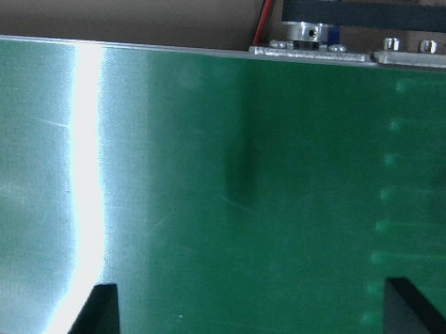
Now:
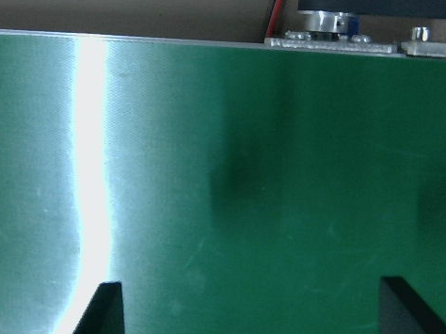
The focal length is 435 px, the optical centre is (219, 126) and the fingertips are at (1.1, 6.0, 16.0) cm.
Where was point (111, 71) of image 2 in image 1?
[107, 77]
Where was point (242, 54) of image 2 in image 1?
[228, 61]
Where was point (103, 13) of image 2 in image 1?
[100, 21]
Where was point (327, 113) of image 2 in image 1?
[307, 116]
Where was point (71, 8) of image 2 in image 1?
[69, 16]
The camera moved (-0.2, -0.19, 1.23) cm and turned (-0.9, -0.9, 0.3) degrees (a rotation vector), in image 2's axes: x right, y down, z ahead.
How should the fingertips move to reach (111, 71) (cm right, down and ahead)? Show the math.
Match in image 1: (107, 77)
Lens distortion: small
With the camera's turn undone = (107, 77) rotated by (0.9, 0.9, -0.3) degrees = (114, 71)
Disparity in x = 114 − 111 = 3 px, too small to triangulate
Estimated depth ≈ 17.6 cm
Right of the camera = (x − centre x) × depth / focal length = (111 − 219) × 17.6 / 435 = -4.4 cm
Down from the camera = (y − centre y) × depth / focal length = (71 − 126) × 17.6 / 435 = -2.2 cm
Offset = (right, down, depth) − fingertips = (-4.4, -2.2, 17.6) − (1.1, 6.0, 16.0) = (-5.5, -8.2, 1.6) cm
Would closing now pinch that exact spot? no
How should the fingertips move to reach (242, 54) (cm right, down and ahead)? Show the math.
Match in image 1: (228, 61)
Lens distortion: small
With the camera's turn undone = (228, 61) rotated by (0.9, 0.9, -0.3) degrees = (235, 54)
Disparity in x = 235 − 242 = -7 px, too small to triangulate
Estimated depth ≈ 16.7 cm
Right of the camera = (x − centre x) × depth / focal length = (242 − 219) × 16.7 / 435 = 0.9 cm
Down from the camera = (y − centre y) × depth / focal length = (54 − 126) × 16.7 / 435 = -2.8 cm
Offset = (right, down, depth) − fingertips = (0.9, -2.8, 16.7) − (1.1, 6.0, 16.0) = (-0.2, -8.8, 0.7) cm
Would closing now pinch that exact spot? no
